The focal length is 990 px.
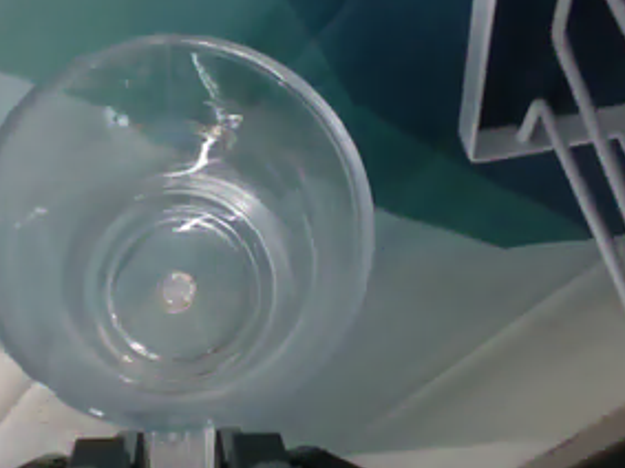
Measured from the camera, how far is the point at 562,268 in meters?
0.489

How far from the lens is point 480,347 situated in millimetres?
541

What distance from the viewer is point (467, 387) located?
580 mm

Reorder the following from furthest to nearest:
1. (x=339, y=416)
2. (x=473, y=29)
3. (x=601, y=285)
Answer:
(x=339, y=416)
(x=601, y=285)
(x=473, y=29)

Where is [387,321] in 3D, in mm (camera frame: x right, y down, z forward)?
(36, 42, 500)

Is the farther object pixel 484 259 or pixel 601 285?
pixel 601 285

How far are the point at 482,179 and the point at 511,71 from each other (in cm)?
6.6

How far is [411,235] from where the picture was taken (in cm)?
44.0

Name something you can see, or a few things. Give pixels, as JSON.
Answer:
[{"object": "cup", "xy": [173, 237]}]

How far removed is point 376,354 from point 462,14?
23.5 cm

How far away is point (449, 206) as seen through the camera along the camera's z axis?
427mm

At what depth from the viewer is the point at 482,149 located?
0.389m

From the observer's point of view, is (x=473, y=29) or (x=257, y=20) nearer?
(x=257, y=20)

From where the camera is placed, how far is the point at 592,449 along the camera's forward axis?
675 mm

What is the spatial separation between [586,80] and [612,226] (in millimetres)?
109

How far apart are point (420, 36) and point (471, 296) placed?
0.188 metres

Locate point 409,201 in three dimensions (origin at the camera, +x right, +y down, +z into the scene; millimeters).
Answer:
(40, -13, 419)

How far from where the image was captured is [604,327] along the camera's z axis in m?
0.548
